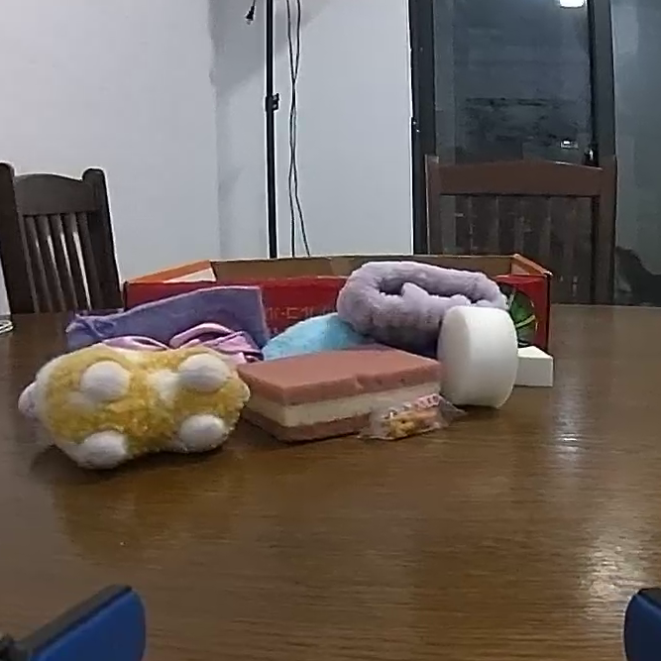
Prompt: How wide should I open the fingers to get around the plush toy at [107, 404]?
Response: 5.3 centimetres

